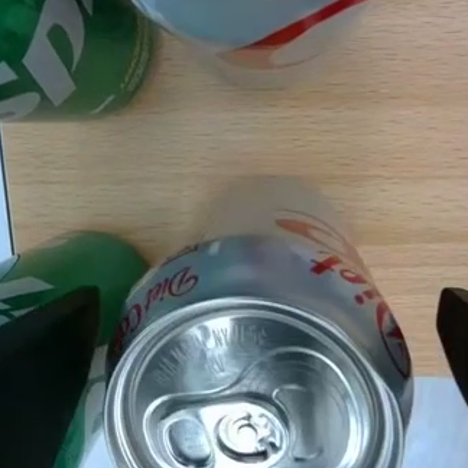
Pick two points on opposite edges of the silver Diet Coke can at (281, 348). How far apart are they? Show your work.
Actual size ≈ 5.7 cm
Endpoints: (113, 348), (406, 348)
Size in pixels = 406 − 113 = 293 px
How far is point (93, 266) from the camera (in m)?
0.170
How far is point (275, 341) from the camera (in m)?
0.081
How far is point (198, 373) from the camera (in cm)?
8.5
